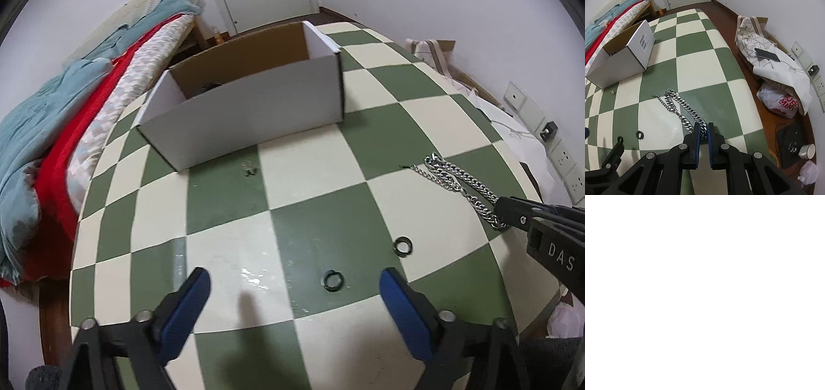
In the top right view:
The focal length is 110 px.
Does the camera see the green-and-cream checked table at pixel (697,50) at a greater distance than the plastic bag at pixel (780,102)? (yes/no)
No.
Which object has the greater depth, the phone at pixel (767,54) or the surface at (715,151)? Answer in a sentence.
Between the phone at pixel (767,54) and the surface at (715,151), the more distant from the lens is the phone at pixel (767,54).
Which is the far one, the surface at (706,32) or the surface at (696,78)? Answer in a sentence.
Between the surface at (706,32) and the surface at (696,78), the more distant from the lens is the surface at (706,32).
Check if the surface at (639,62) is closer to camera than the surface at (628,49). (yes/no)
No.
